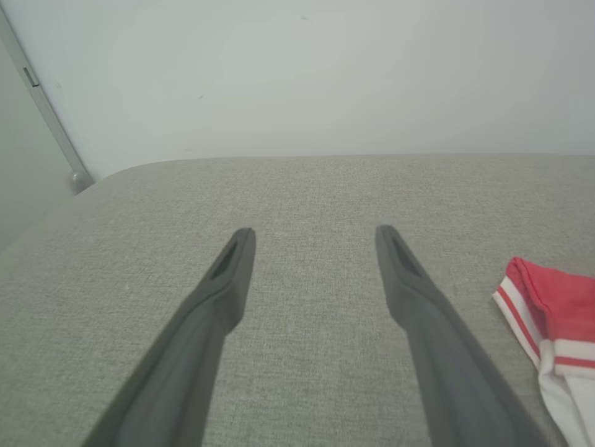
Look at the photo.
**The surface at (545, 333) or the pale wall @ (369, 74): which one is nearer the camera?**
the surface at (545, 333)

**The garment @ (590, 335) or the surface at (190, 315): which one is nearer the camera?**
the surface at (190, 315)

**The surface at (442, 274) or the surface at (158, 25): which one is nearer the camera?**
the surface at (442, 274)

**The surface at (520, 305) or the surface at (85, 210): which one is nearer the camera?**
the surface at (520, 305)

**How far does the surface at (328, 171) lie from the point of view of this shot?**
14.9 inches

